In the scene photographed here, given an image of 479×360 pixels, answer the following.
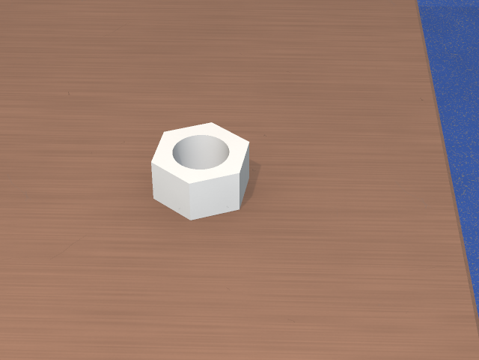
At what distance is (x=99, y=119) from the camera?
529mm

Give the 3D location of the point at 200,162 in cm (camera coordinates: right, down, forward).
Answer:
(-1.8, -0.8, 49.4)

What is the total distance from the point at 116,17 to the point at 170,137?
0.473 feet

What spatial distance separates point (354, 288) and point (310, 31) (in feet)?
0.644

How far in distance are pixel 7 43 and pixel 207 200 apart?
0.179 metres

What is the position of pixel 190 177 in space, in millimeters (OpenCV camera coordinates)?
(-21, -1, 461)

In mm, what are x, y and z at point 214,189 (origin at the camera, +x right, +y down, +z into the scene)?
(-11, 4, 464)

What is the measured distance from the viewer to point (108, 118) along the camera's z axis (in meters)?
0.529

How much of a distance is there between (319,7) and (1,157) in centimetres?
20.6

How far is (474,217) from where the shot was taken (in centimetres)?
169.0

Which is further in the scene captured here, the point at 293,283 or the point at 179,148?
the point at 179,148

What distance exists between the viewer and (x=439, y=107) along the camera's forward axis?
1.918 meters

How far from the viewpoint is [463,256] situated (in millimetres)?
453

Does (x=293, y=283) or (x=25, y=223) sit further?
(x=25, y=223)

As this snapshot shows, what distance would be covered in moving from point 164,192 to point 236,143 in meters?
0.038

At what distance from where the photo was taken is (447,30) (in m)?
2.120

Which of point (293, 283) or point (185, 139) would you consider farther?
point (185, 139)

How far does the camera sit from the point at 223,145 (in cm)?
48.2

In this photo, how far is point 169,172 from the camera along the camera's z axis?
1.521ft

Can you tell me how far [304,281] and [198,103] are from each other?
134 millimetres

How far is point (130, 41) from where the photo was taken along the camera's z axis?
1.916ft
